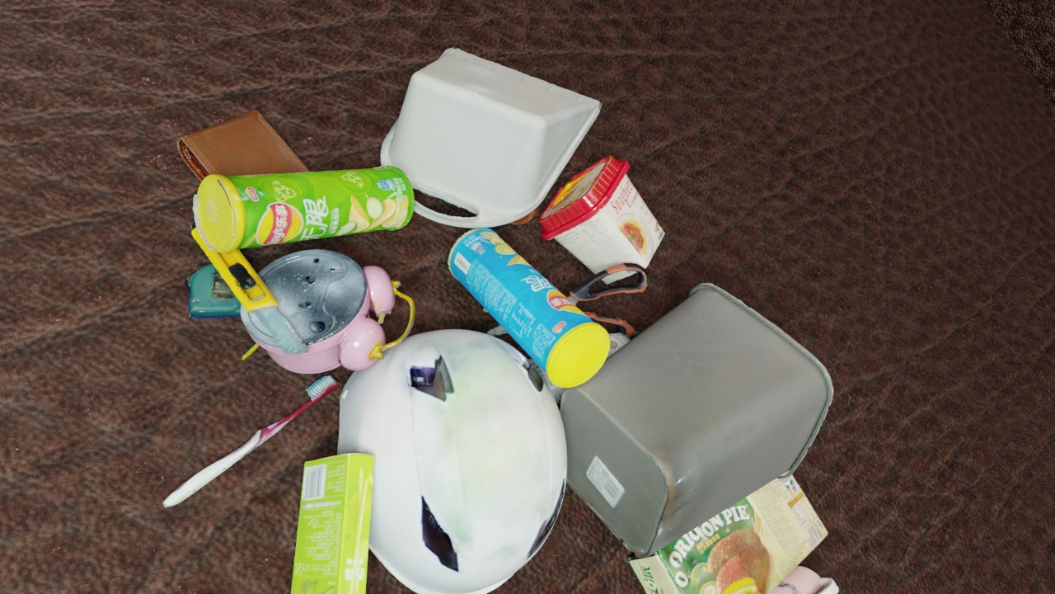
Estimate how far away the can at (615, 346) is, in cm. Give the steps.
Edge pixels: (553, 397), (625, 334)
Real size across the line of sight ≈ 10.9 cm
Apparent size = √((625 − 553)² + (397 − 334)²) = 96 px
Focal length ≈ 760 px
Distance = focal length × real size ÷ apparent size = 760 × 10.9 ÷ 96 = 86.3 cm
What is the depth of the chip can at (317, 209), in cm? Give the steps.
Edge pixels: (193, 215), (413, 204)
Real size across the line of sight ≈ 22.2 cm
Apparent size = √((413 − 193)² + (215 − 204)²) = 220 px
Distance = focal length × real size ÷ apparent size = 760 × 22.2 ÷ 220 = 76.7 cm
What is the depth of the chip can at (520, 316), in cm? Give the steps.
Edge pixels: (459, 236), (596, 373)
Real size across the line of sight ≈ 20.0 cm
Apparent size = √((596 − 459)² + (373 − 236)²) = 194 px
Distance = focal length × real size ÷ apparent size = 760 × 20.0 ÷ 194 = 78.4 cm
